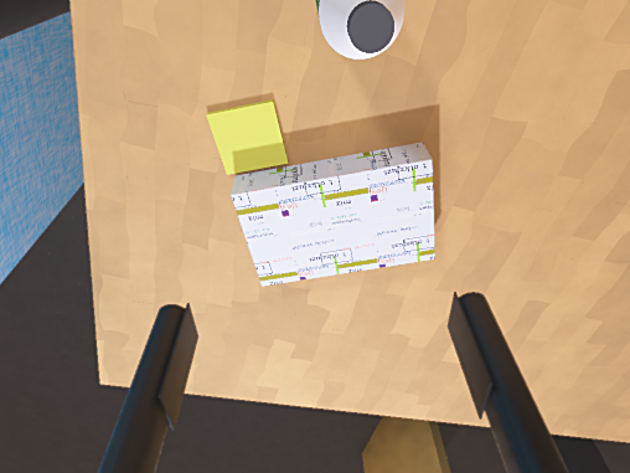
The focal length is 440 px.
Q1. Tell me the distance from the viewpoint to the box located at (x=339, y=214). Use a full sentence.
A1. The box located at (x=339, y=214) sits 0.522 meters from the camera.

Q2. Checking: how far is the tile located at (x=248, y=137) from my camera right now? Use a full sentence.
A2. From the viewpoint of this photo, the tile located at (x=248, y=137) is 0.504 meters away.

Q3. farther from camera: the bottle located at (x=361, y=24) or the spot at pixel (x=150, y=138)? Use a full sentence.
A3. When the bottle located at (x=361, y=24) and the spot at pixel (x=150, y=138) are compared by camera distance, the farther is the spot at pixel (x=150, y=138).

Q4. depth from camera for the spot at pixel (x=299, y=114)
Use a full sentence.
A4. Looking through the camera, the spot at pixel (x=299, y=114) is about 0.498 meters away.

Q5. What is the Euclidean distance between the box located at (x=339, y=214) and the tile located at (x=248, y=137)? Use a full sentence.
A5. In the real scene, the box located at (x=339, y=214) and the tile located at (x=248, y=137) are separated by 0.138 meters, point to point.

